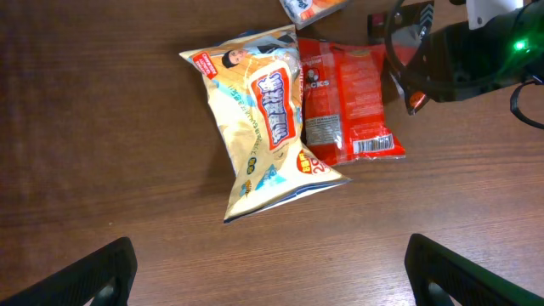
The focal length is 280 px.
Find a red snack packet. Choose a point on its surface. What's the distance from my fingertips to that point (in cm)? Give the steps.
Where the fingertips would meet: pixel (270, 251), depth ≈ 9.5 cm
Red snack packet: pixel (350, 136), depth ≈ 30.0 cm
Forward = object depth - fingertip depth = 30.0 - 9.5 = 20.5 cm
Right of the fingertips ≈ 8.5 cm
Down from the fingertips ≈ -5.3 cm
Straight-line distance = sqrt(forward^2 + right^2 + down^2) = sqrt(20.5^2 + 8.5^2 + (-5.3)^2) = 22.8 cm
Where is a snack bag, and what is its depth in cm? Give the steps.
Pixel: (248, 67)
Edges: (233, 39), (287, 201)
Apparent size = sqrt((287 - 233)^2 + (201 - 39)^2) = 171 px
Physical size ≈ 18.1 cm
Distance from the camera = focal length * physical size / apparent size = 280 * 18.1 / 171 = 29.6 cm
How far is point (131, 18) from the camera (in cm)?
32.9
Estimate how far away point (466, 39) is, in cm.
23.9
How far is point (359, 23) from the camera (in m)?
0.361
